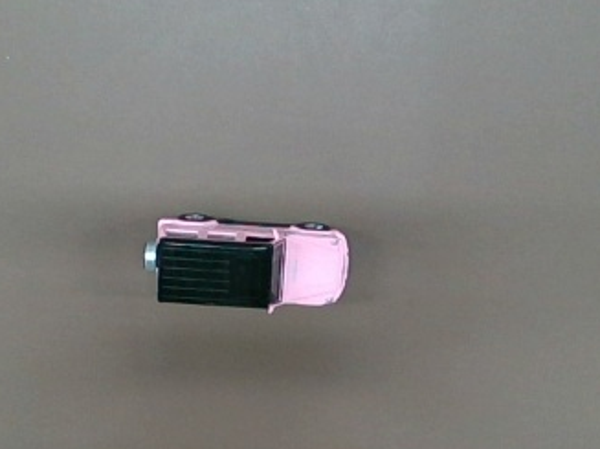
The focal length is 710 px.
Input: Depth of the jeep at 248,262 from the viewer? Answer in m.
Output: 0.410 m
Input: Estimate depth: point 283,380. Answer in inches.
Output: 20.0 in
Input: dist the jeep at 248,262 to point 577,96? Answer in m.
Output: 0.241 m
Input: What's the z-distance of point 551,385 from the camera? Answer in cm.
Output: 51.5 cm
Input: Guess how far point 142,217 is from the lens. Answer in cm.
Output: 47.7 cm
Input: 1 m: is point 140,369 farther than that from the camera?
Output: no
